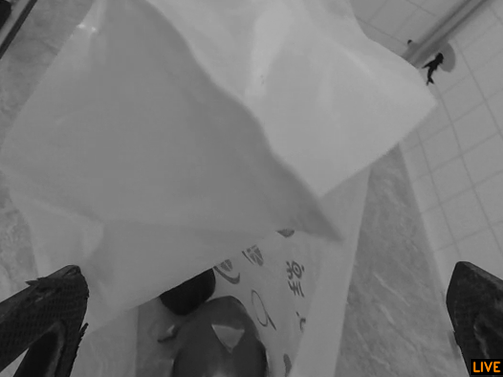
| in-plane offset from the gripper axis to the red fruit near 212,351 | left by 2 inches; down by 9 inches |
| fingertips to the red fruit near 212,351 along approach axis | 5 inches |
